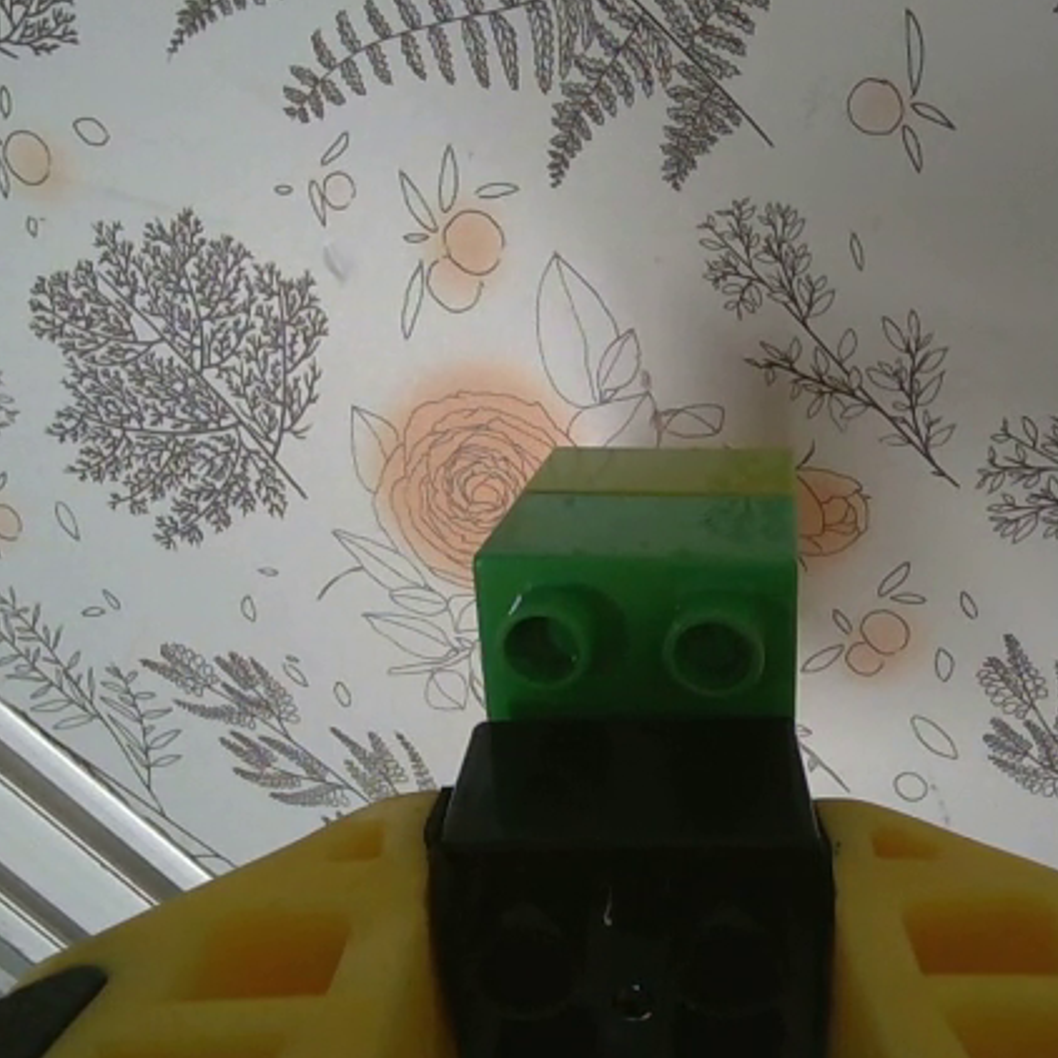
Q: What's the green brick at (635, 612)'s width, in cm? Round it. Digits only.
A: 3
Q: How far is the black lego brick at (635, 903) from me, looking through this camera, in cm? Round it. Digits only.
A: 8
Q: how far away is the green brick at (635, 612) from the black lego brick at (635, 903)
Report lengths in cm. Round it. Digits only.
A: 3
